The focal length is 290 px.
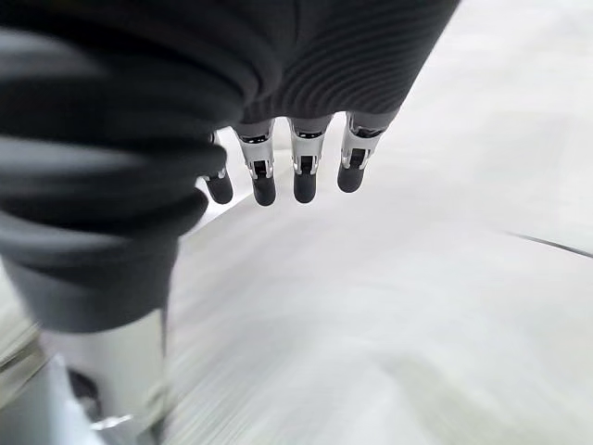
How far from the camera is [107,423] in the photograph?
3.65 inches

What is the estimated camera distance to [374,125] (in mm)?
112

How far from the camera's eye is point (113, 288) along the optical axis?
2.30 inches

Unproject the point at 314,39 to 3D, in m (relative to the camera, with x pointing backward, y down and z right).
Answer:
(-0.061, -0.041, 0.007)

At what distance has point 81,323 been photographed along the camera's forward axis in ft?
0.200

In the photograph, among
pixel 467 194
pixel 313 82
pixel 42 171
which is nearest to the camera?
pixel 42 171

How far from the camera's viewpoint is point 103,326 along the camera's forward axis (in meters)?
0.064

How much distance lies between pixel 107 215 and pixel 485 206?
2.022 ft

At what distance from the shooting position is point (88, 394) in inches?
3.12

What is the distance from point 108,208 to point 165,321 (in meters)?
0.051

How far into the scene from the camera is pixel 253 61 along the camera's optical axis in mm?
56

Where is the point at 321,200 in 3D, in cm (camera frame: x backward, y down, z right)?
(-61.3, -7.8, 8.7)

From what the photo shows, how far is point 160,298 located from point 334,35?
0.231 ft

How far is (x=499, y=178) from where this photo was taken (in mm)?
540

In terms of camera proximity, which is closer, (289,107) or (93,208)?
(93,208)

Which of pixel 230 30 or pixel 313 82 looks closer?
pixel 230 30

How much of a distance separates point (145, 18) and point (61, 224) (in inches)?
1.38

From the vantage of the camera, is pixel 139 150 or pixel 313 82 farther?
pixel 313 82

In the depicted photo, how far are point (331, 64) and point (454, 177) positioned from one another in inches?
23.57

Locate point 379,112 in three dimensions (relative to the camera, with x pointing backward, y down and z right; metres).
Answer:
(-0.097, -0.041, 0.033)

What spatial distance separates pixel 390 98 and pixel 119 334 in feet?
0.317

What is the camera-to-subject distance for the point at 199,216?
8.1cm

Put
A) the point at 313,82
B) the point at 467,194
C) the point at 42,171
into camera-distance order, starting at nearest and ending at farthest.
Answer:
the point at 42,171 < the point at 313,82 < the point at 467,194
